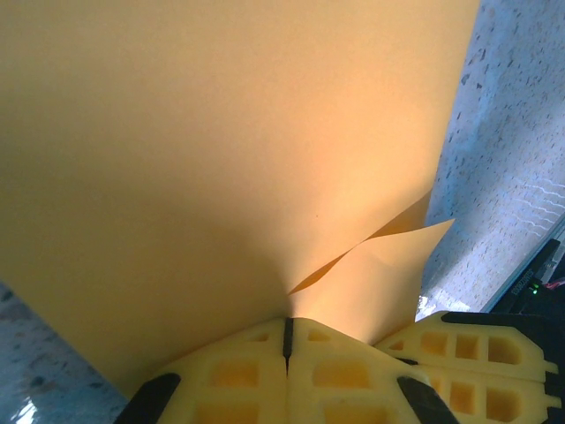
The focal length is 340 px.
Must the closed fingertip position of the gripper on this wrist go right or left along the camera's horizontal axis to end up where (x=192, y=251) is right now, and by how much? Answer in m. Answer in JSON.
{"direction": "left", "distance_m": 0.018}

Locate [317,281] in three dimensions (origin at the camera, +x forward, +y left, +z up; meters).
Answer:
(0.094, -0.010, -0.019)

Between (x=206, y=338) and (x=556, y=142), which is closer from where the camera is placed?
(x=206, y=338)

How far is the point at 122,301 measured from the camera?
57 millimetres

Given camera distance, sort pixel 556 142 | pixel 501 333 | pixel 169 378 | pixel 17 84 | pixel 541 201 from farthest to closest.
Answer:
pixel 541 201 > pixel 556 142 > pixel 501 333 > pixel 169 378 > pixel 17 84

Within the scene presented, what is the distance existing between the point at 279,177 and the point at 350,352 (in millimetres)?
39

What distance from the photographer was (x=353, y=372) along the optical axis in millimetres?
69

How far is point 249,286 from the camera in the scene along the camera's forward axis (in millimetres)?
77

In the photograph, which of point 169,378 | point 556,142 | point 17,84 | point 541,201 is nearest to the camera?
point 17,84

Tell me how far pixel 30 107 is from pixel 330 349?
2.58 inches

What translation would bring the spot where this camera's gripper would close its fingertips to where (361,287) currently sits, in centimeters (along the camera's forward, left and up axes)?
(1.8, -2.4, 1.0)

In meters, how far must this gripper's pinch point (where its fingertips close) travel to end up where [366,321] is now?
0.043

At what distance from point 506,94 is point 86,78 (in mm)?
142

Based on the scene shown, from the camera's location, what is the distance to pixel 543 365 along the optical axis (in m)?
0.114

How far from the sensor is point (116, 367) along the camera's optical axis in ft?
0.204

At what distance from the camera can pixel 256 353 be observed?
7.1cm

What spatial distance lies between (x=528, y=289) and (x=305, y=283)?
383 millimetres

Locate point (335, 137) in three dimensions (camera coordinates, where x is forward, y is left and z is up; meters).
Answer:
(0.075, -0.012, 0.016)

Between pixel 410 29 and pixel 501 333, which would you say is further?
pixel 501 333

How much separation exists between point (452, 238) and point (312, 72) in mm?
127

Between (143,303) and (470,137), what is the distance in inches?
4.70

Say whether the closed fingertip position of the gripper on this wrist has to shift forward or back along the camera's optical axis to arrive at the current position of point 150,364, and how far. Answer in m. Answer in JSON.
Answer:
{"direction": "back", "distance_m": 0.026}

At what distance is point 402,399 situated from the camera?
0.055 m

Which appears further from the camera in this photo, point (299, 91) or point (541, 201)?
point (541, 201)

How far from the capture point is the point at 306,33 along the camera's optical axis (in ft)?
0.191

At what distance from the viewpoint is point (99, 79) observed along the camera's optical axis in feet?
0.137

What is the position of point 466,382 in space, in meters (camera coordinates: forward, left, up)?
(0.118, -0.064, -0.060)
